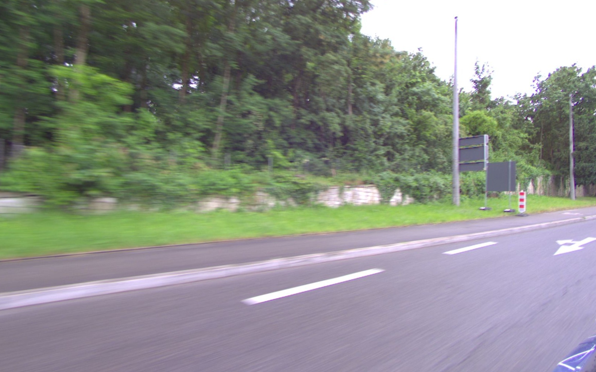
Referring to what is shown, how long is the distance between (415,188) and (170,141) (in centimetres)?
1442

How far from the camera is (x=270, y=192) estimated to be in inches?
570

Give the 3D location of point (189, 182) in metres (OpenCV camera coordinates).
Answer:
(-3.73, -0.11, 12.26)

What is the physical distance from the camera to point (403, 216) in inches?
554

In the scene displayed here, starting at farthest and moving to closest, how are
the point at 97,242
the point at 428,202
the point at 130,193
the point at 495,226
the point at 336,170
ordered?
the point at 428,202, the point at 336,170, the point at 495,226, the point at 130,193, the point at 97,242

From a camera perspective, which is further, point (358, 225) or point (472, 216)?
point (472, 216)

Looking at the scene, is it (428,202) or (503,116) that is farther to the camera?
(503,116)

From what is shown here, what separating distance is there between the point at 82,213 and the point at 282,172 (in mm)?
7943

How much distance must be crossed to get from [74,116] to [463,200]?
899 inches

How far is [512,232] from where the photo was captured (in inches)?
518

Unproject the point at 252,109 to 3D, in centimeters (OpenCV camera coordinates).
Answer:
(-201, -325, 1582)

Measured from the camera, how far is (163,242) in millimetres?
8082

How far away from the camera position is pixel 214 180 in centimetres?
1248

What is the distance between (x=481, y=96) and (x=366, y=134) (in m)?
21.4

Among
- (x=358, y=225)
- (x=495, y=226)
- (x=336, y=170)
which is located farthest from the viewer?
(x=336, y=170)

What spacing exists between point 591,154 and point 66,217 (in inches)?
1918

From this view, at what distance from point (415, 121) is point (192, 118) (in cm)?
1747

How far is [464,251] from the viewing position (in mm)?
8846

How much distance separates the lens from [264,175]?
14.6 m

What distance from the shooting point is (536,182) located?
38.9 meters

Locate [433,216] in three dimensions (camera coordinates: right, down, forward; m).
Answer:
(5.52, 1.20, 15.14)

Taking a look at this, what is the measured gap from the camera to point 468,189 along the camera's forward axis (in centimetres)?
2649
